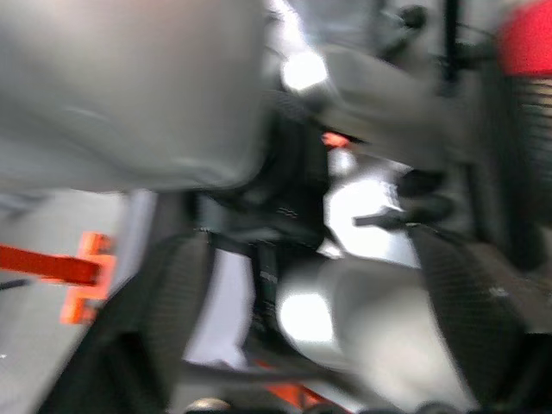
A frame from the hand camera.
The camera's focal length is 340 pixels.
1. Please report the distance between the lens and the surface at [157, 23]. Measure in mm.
around 106 millimeters
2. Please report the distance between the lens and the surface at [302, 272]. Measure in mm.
around 254 millimeters
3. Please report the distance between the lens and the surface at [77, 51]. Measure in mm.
around 93 millimeters
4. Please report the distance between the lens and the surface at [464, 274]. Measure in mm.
around 78 millimeters
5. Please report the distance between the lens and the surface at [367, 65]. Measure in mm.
around 344 millimeters
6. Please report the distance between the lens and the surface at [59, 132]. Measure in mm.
around 104 millimeters
